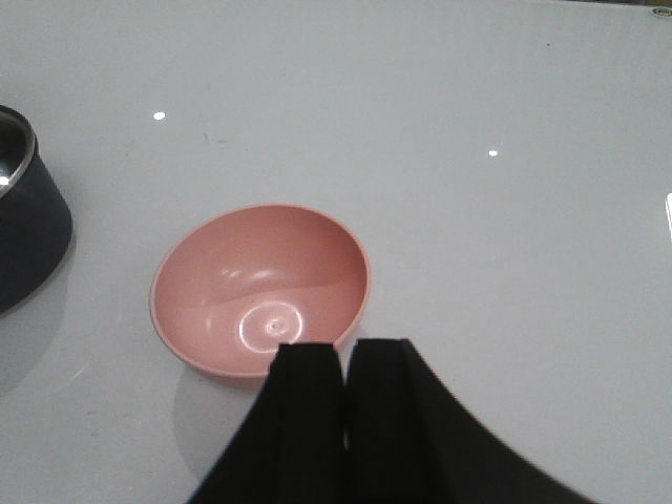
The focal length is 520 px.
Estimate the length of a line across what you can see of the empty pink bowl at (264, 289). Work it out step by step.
Real size ≈ 13.0 cm
Edge pixels: (159, 332), (359, 246)
Size in the image = √((359 - 159)² + (332 - 246)²) = 218 px
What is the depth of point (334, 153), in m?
0.50
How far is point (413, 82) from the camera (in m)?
0.58
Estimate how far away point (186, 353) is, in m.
0.30
